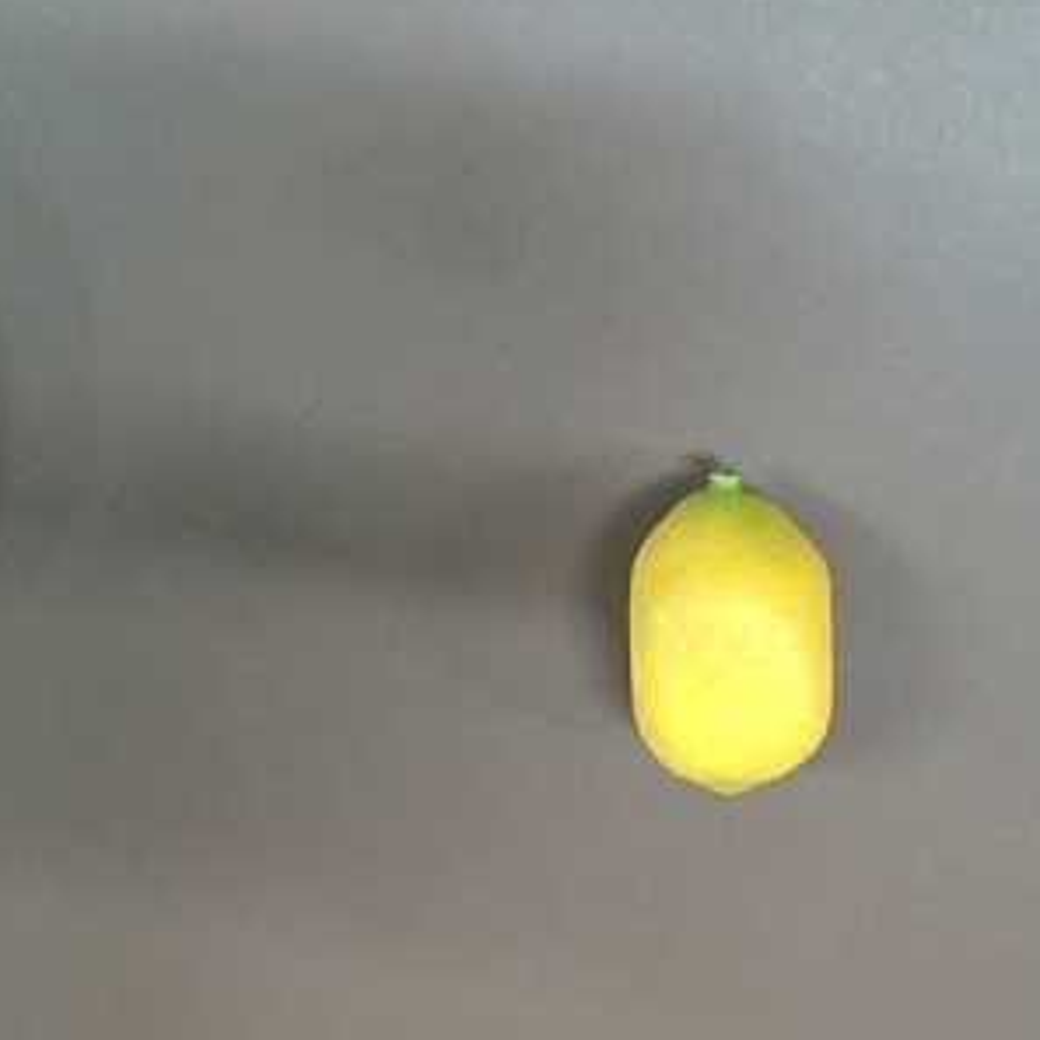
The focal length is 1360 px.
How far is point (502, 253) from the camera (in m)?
0.38
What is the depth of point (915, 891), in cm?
45.2
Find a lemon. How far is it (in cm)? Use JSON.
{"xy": [730, 583], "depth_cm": 35.6}
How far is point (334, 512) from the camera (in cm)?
40.8
